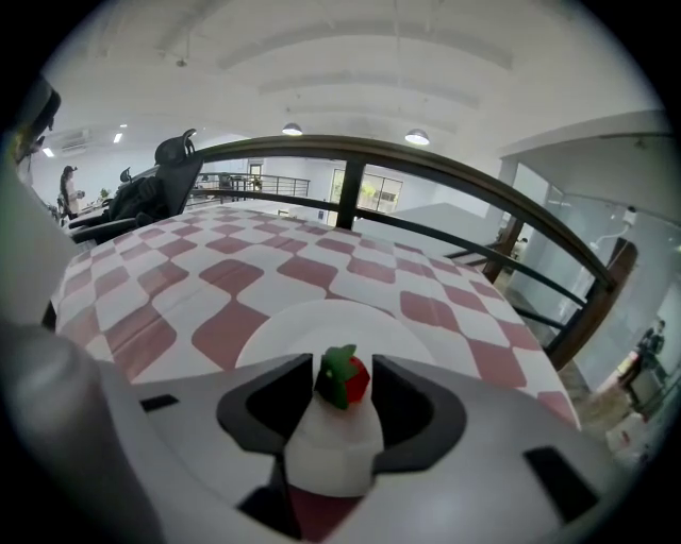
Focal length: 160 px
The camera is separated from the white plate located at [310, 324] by 142 mm.
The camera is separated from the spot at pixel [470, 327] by 175 mm.
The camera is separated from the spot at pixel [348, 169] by 464 mm.
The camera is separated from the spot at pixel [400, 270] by 287 mm.
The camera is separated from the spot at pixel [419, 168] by 399 mm.
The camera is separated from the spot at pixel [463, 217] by 1660 mm.
